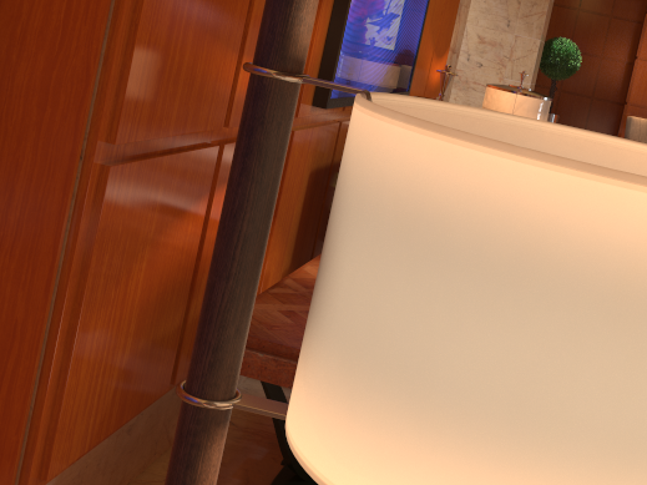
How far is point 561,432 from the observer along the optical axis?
1.63 feet

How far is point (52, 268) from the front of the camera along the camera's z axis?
2542 millimetres

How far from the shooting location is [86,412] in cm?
283

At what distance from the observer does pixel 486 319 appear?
0.50 metres

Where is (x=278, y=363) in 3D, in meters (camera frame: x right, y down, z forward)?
(-0.11, 0.31, 2.98)

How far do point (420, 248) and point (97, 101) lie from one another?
6.78 ft

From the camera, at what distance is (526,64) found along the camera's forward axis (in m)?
14.2

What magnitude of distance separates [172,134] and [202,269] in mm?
665

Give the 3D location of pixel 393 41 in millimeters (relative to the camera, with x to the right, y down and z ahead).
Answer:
(335, -971, 5292)

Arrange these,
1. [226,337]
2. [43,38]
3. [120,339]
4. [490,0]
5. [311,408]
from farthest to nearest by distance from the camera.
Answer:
[490,0] > [120,339] > [43,38] > [226,337] > [311,408]

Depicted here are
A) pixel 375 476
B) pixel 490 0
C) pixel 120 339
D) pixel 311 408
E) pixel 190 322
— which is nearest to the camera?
pixel 375 476

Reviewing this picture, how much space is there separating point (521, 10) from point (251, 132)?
46.1ft

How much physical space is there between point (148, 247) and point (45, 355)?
44cm

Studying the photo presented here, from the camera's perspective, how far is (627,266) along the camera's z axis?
0.48 m

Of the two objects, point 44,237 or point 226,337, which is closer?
point 226,337

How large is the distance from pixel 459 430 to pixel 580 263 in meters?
0.10

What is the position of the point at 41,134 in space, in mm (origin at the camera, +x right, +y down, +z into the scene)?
(-621, -243, 2503)

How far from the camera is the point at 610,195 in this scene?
477mm

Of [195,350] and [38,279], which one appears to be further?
[38,279]

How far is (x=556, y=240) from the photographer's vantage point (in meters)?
0.49

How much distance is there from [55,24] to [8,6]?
12cm

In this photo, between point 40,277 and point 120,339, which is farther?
point 120,339

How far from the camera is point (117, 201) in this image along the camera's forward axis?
2654 millimetres
